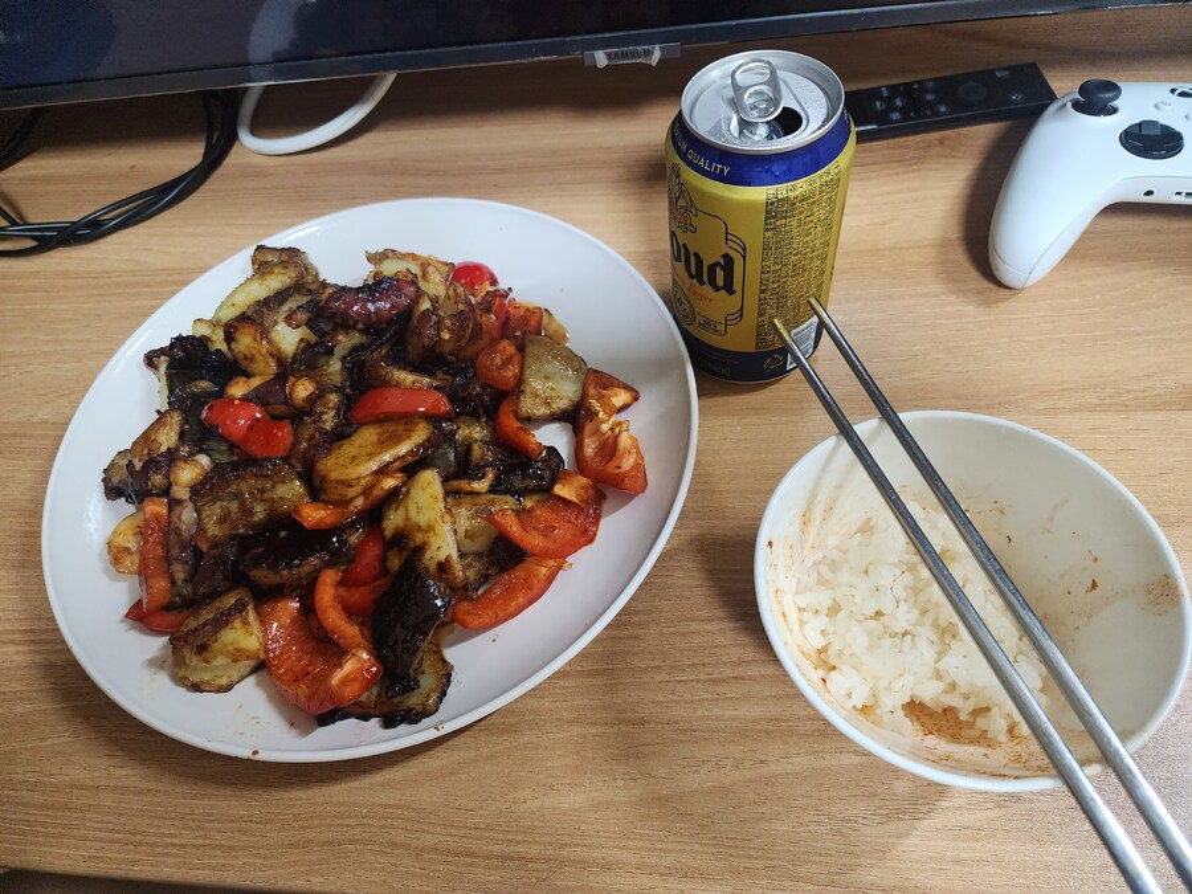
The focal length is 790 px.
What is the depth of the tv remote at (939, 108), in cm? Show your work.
Edge pixels: (850, 116), (1051, 86)
Real size ≈ 11.0 cm
Size in pixels = sqrt((1051 - 850)^2 + (116 - 86)^2) = 203 px
Distance from the camera = focal length * real size / size in pixels = 790 * 11.0 / 203 = 42.8 cm
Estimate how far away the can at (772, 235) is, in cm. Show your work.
Edge pixels: (760, 49), (760, 382)
Real size ≈ 13.1 cm
Size in pixels = 382 - 49 = 333 px
Distance from the camera = focal length * real size / size in pixels = 790 * 13.1 / 333 = 31.1 cm
